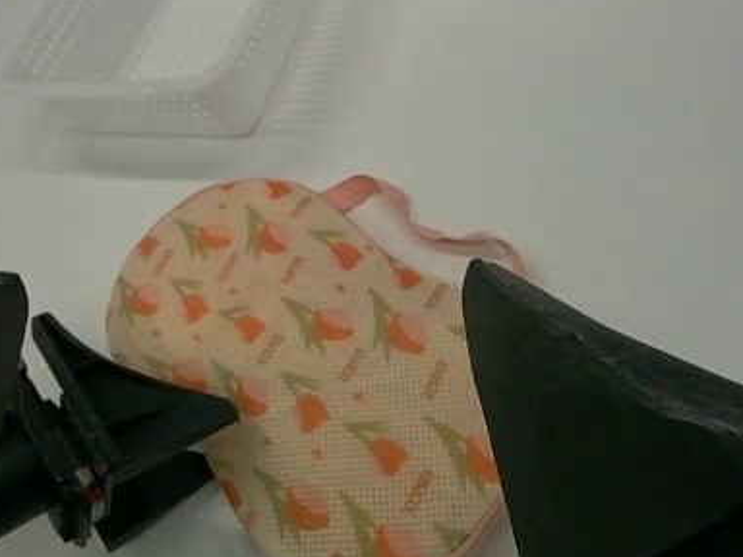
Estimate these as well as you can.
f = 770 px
From where the camera stands, is the pink strap or the bag closer? Return JSON. Answer: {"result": "bag"}
Verify: width of the bag > 0.1 m? Return JSON. Answer: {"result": true}
